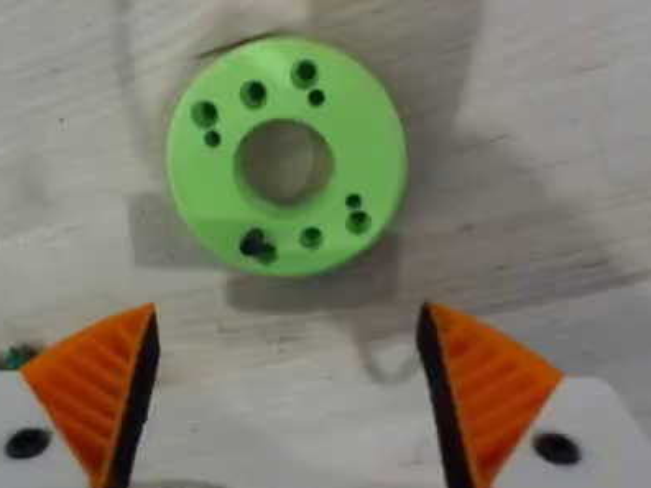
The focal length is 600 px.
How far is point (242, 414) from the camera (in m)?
0.300
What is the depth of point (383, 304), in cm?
26.3
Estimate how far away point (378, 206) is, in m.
0.222
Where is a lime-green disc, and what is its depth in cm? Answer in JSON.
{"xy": [286, 79], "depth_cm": 20.5}
